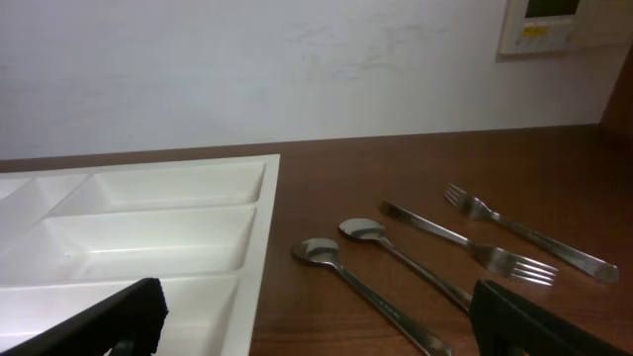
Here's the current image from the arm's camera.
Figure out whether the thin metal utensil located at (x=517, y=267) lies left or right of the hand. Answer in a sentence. In this image, the thin metal utensil located at (x=517, y=267) sits on the gripper's right.
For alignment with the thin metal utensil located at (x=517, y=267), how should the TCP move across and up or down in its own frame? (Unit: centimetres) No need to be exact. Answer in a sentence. The gripper should go 20 centimetres to the right and 14 centimetres down.
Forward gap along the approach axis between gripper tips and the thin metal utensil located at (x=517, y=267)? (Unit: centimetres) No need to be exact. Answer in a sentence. The forward offset of the thin metal utensil located at (x=517, y=267) from the gripper's fingertips along the tool axis is 18 centimetres.
